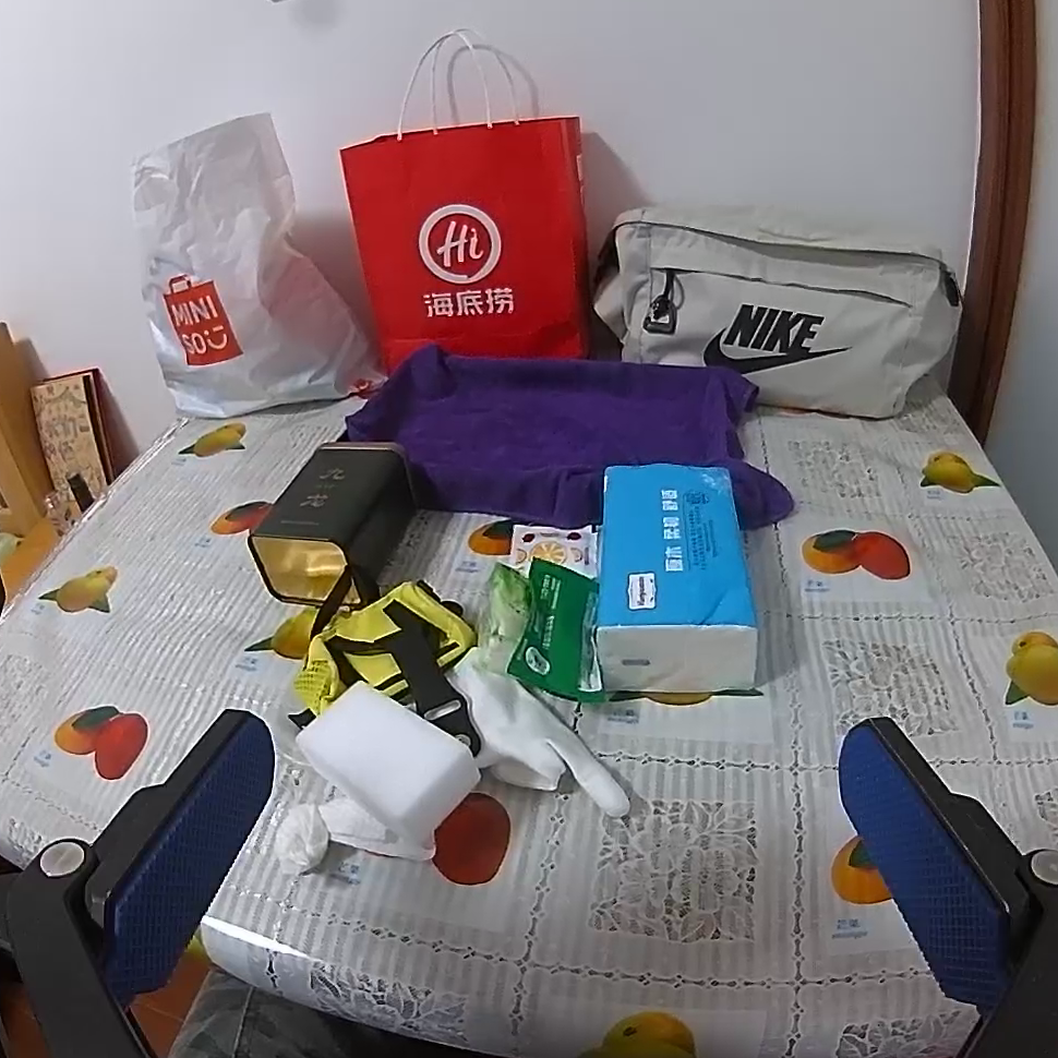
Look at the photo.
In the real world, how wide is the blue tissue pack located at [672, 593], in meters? 0.08
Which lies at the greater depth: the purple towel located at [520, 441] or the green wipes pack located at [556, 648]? purple towel
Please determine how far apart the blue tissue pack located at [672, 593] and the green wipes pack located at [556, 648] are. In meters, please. 0.07
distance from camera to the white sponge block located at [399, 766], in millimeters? 290
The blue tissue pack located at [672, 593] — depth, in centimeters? 36
